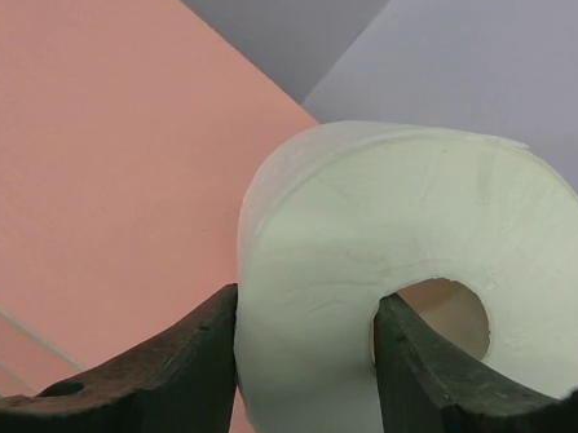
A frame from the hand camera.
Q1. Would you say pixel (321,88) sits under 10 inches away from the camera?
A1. No

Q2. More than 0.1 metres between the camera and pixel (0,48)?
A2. Yes

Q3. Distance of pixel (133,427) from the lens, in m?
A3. ~0.066 metres

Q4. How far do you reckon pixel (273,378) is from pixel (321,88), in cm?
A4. ~44.4 centimetres

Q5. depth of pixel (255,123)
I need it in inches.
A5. ~10.9 inches

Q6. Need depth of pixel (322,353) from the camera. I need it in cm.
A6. ~13.0 centimetres

